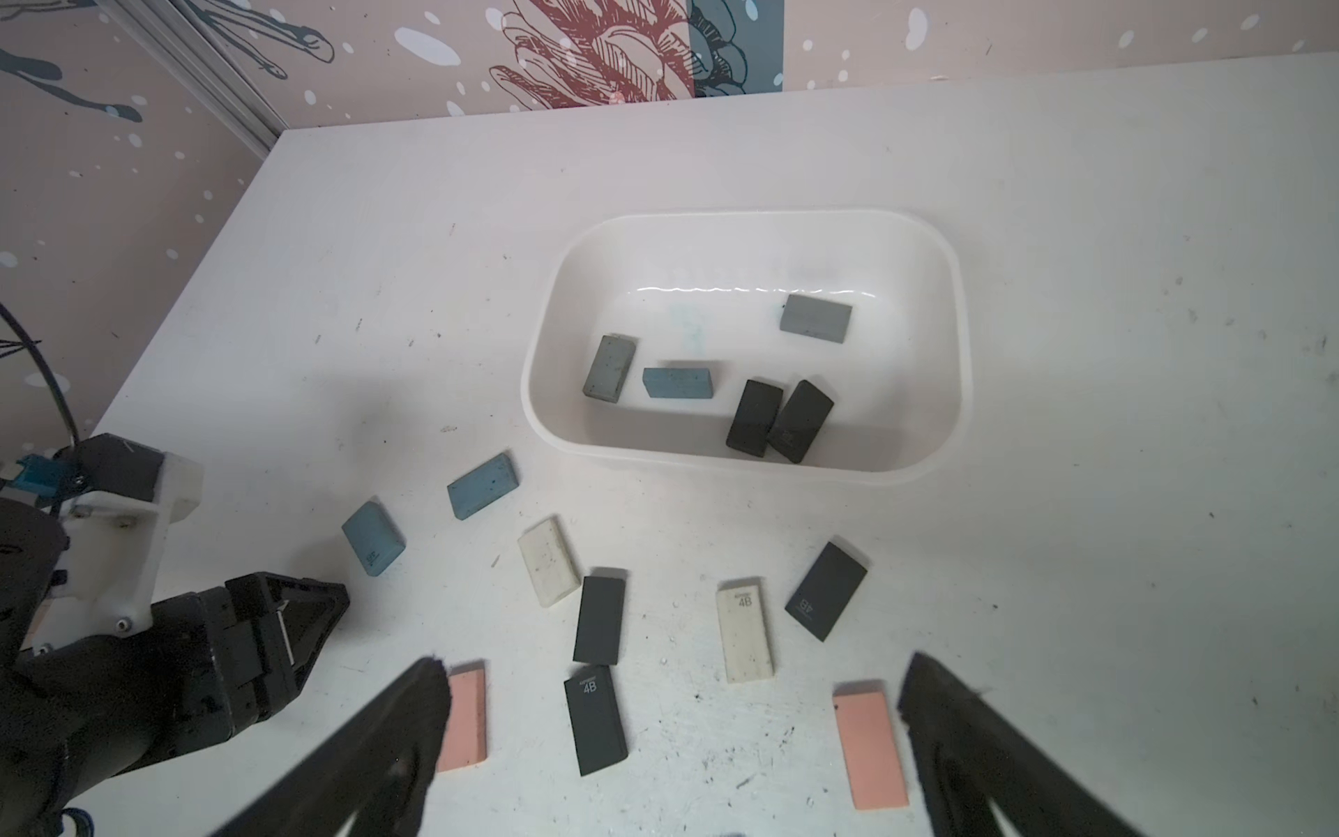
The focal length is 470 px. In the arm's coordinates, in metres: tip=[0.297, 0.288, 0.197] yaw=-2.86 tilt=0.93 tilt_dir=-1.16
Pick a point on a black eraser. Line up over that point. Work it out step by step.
Black eraser: pixel (816, 605)
Going straight down, the gripper lands at: (732, 669)
Error right in the image ≈ 0.047 m
Error up in the image ≈ 0.030 m
Image right, in the arm's axes = (cos(yaw), sin(yaw)) = (cos(-2.86), sin(-2.86)) = (-0.961, -0.278)
Image up, in the arm's axes = (-sin(yaw), cos(yaw)) = (0.278, -0.961)
Move = error right × image right + error up × image up = 0.047 × (-0.961, -0.278) + 0.030 × (0.278, -0.961) = (-0.037, -0.042) m
Goal = tip + move = (0.297, 0.288) + (-0.037, -0.042) = (0.260, 0.246) m
Distance to move = √((-0.037)² + (-0.042)²) = 0.056 m
Lined up to begin with (within 0.02 m)? 0.056 ≥ 0.02, so no
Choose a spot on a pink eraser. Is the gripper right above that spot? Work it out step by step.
Pink eraser: pixel (862, 710)
Going straight down, the gripper lands at: (732, 669)
Error right in the image ≈ 0.064 m
Error up in the image ≈ -0.016 m
Image right, in the arm's axes = (cos(yaw), sin(yaw)) = (cos(-2.86), sin(-2.86)) = (-0.961, -0.278)
Image up, in the arm's axes = (-sin(yaw), cos(yaw)) = (0.278, -0.961)
Move = error right × image right + error up × image up = 0.064 × (-0.961, -0.278) + (-0.016) × (0.278, -0.961) = (-0.066, -0.002) m
Goal = tip + move = (0.297, 0.288) + (-0.066, -0.002) = (0.231, 0.286) m
Distance to move = √((-0.066)² + (-0.002)²) = 0.066 m
Lined up (within 0.02 m)? 0.066 ≥ 0.02, so no
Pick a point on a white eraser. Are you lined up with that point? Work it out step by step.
White eraser: pixel (555, 582)
Going straight down, the gripper lands at: (732, 669)
Error right in the image ≈ -0.107 m
Error up in the image ≈ 0.044 m
Image right, in the arm's axes = (cos(yaw), sin(yaw)) = (cos(-2.86), sin(-2.86)) = (-0.961, -0.278)
Image up, in the arm's axes = (-sin(yaw), cos(yaw)) = (0.278, -0.961)
Move = error right × image right + error up × image up = -0.107 × (-0.961, -0.278) + 0.044 × (0.278, -0.961) = (0.115, -0.013) m
Goal = tip + move = (0.297, 0.288) + (0.115, -0.013) = (0.412, 0.275) m
Distance to move = √(0.115² + (-0.013)²) = 0.116 m
Lined up (within 0.02 m)? 0.116 ≥ 0.02, so no
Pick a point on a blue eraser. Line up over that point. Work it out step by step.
Blue eraser: pixel (490, 480)
Going straight down, the gripper lands at: (732, 669)
Error right in the image ≈ -0.161 m
Error up in the image ≈ 0.108 m
Image right, in the arm's axes = (cos(yaw), sin(yaw)) = (cos(-2.86), sin(-2.86)) = (-0.961, -0.278)
Image up, in the arm's axes = (-sin(yaw), cos(yaw)) = (0.278, -0.961)
Move = error right × image right + error up × image up = -0.161 × (-0.961, -0.278) + 0.108 × (0.278, -0.961) = (0.185, -0.059) m
Goal = tip + move = (0.297, 0.288) + (0.185, -0.059) = (0.482, 0.229) m
Distance to move = √(0.185² + (-0.059)²) = 0.194 m
Lined up to begin with (within 0.02 m)? 0.194 ≥ 0.02, so no
